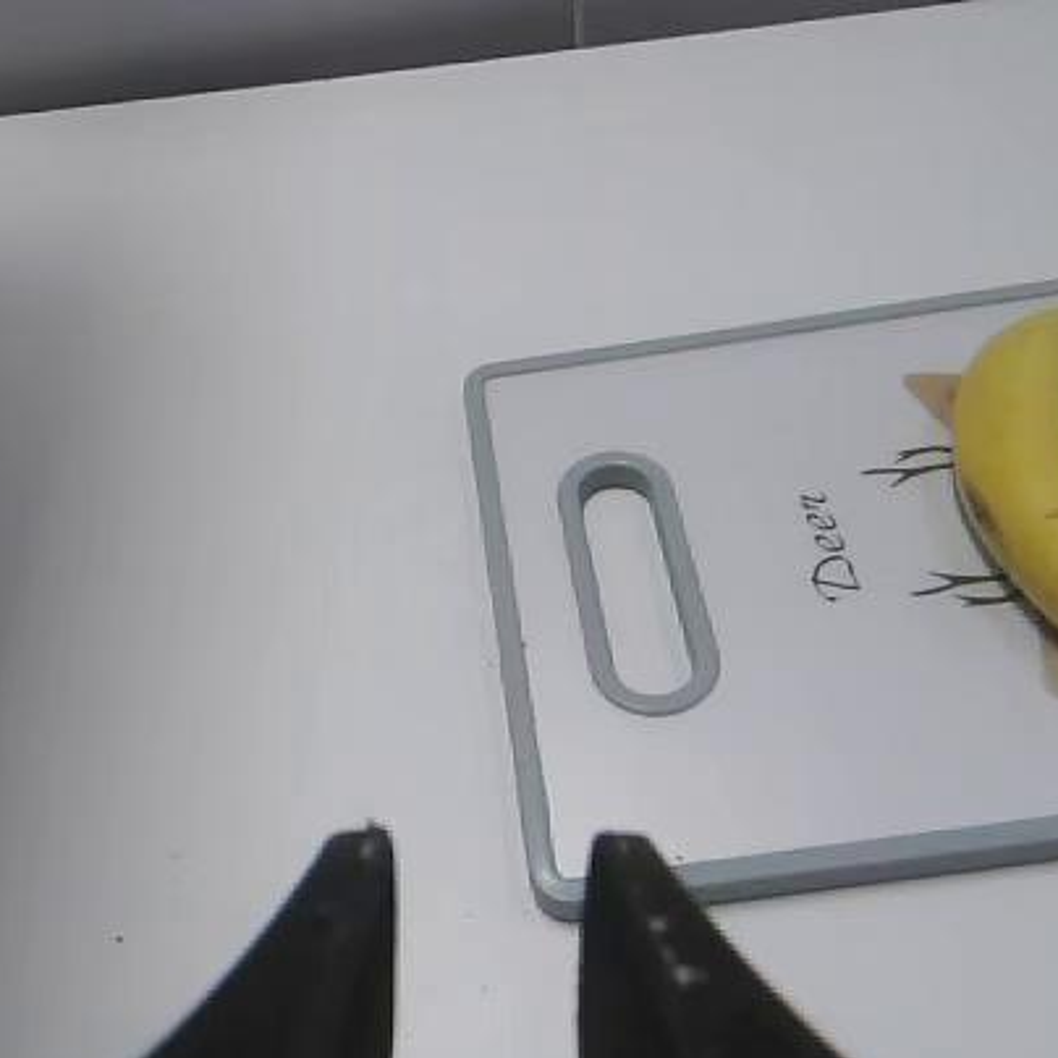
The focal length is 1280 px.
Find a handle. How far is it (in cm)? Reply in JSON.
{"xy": [601, 472], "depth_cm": 44.9}
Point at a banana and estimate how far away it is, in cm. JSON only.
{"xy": [1038, 504], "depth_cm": 38.8}
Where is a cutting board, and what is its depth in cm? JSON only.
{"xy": [862, 718], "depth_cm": 37.8}
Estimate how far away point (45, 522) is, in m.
0.460
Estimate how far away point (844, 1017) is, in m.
0.330
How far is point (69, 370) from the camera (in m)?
0.510
